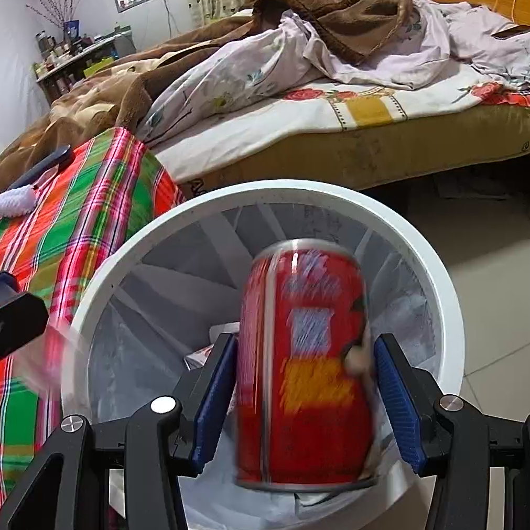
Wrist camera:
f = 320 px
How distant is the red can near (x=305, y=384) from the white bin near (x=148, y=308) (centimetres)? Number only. 19.1
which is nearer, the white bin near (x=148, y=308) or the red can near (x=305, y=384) red can
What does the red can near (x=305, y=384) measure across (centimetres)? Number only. 4.1
